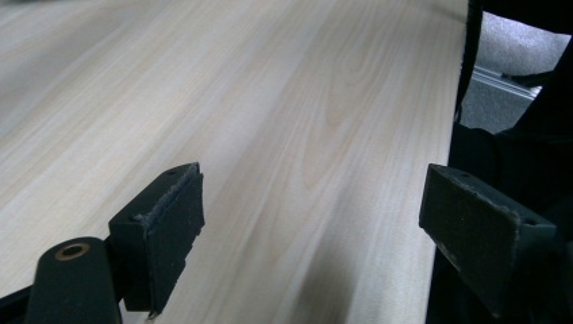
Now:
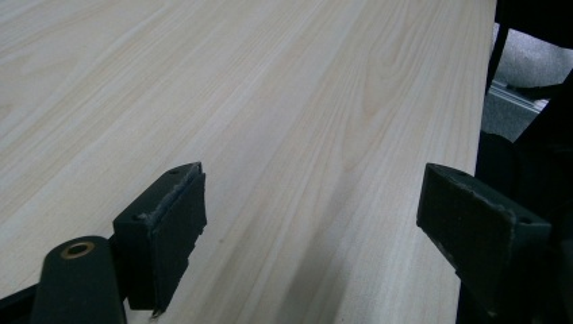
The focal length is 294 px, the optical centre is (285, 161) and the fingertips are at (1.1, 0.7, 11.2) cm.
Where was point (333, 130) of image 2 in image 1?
[293, 145]
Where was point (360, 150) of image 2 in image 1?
[322, 164]
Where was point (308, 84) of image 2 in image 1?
[269, 97]
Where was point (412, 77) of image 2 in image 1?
[380, 82]
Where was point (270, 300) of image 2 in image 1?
out of view
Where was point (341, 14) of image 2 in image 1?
[306, 20]
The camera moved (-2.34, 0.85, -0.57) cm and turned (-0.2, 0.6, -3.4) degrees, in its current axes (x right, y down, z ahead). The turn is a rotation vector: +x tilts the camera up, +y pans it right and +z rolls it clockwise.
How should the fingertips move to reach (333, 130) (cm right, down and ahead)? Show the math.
Same point in image 1: (293, 145)
Lens distortion: small
Corrected for the turn = (293, 145) rotated by (0.2, -0.6, 3.4) degrees = (291, 144)
Shift in x = 291 - 333 = -42 px
Pixels from centre = 291 - 285 = 6 px
Depth = (focal length × move right - pixels from centre × move ahead) / shift = (294 × (-2.34) - 6 × (-0.57)) / (-42) = (-687.96 - (-3.42)) / (-42) = -684.54 / (-42) = 16.3 cm
Right of the camera = (x - centre x) × depth / focal length = (333 - 285) × 16.3 / 294 = 2.7 cm
Down from the camera = (y - centre y) × depth / focal length = (130 - 161) × 16.3 / 294 = -1.7 cm
From the fingertips = (right, down, depth) - fingertips = (2.7, -1.7, 16.3) - (1.1, 0.7, 11.2) = (1.6, -2.4, 5.1) cm
Would closing now pinch that exact spot? no
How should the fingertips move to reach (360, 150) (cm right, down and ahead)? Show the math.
Same point in image 1: (322, 164)
Lens distortion: small
Corrected for the turn = (322, 164) rotated by (0.2, -0.6, 3.4) degrees = (319, 165)
Shift in x = 319 - 360 = -41 px
Pixels from centre = 319 - 285 = 34 px
Depth = (focal length × move right - pixels from centre × move ahead) / shift = (294 × (-2.34) - 34 × (-0.57)) / (-41) = (-687.96 - (-19.38)) / (-41) = -668.58 / (-41) = 16.3 cm
Right of the camera = (x - centre x) × depth / focal length = (360 - 285) × 16.3 / 294 = 4.2 cm
Down from the camera = (y - centre y) × depth / focal length = (150 - 161) × 16.3 / 294 = -0.6 cm
From the fingertips = (right, down, depth) - fingertips = (4.2, -0.6, 16.3) - (1.1, 0.7, 11.2) = (3.1, -1.3, 5.1) cm
Would closing now pinch that exact spot? no
